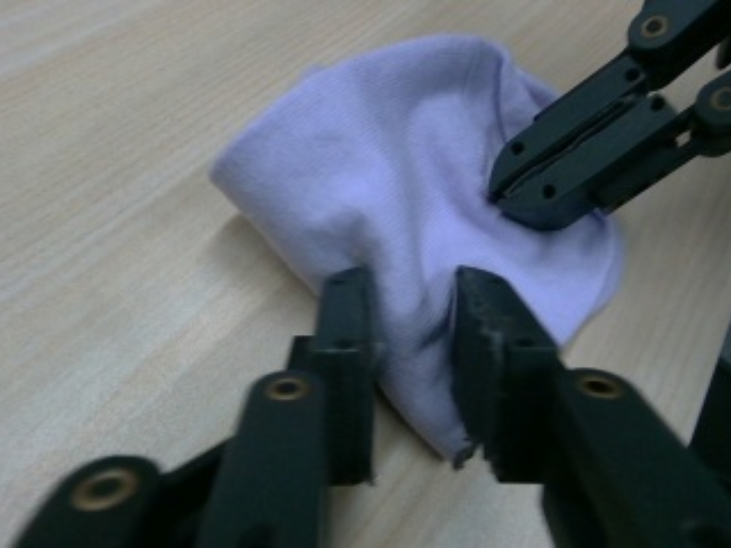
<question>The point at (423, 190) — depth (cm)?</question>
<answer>The range from the camera to the point at (423, 190) is 10.6 cm.</answer>
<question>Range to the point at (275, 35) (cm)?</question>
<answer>Along the camera's viewing axis, the point at (275, 35) is 15.7 cm out.</answer>
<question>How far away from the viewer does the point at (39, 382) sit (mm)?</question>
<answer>The point at (39, 382) has a depth from the camera of 94 mm.</answer>
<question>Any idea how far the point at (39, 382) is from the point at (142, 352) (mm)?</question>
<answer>The point at (39, 382) and the point at (142, 352) sit about 19 mm from each other.</answer>
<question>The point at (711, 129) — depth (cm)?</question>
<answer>The camera is separated from the point at (711, 129) by 9.6 cm.</answer>
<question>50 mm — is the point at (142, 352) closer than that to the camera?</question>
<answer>nope</answer>
